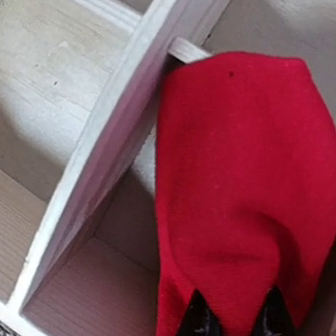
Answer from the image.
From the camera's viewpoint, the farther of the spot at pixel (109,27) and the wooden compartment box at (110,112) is the spot at pixel (109,27).
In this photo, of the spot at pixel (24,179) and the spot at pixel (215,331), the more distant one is the spot at pixel (24,179).
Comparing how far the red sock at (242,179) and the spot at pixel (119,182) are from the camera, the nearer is the red sock at (242,179).
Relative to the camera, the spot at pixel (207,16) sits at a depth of 9 cm.
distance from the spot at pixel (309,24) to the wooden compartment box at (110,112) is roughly 7 cm
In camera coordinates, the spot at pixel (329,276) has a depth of 10 cm.
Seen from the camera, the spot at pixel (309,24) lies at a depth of 10 cm.
